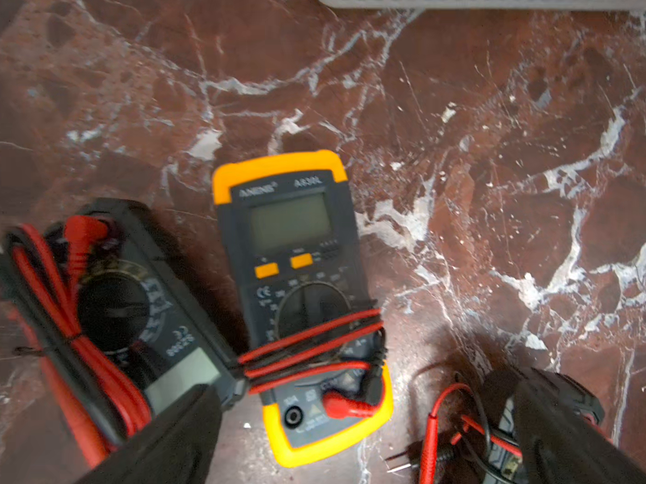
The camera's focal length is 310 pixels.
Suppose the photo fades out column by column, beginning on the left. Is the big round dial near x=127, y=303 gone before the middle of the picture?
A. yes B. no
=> A.
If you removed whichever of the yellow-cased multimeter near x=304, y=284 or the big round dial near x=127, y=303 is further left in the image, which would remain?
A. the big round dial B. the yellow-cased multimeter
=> B.
